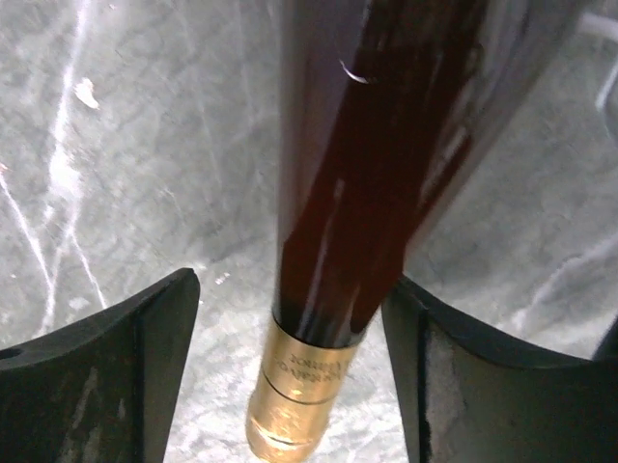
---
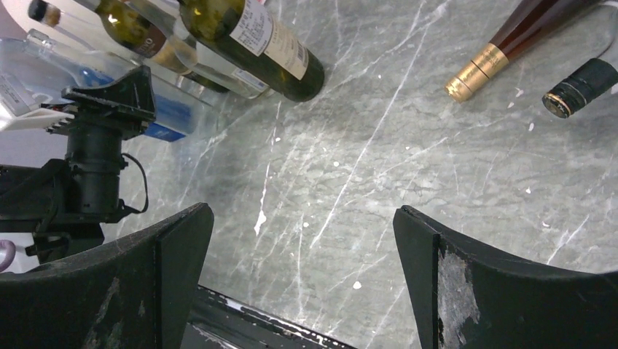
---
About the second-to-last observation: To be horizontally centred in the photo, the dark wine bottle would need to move left.
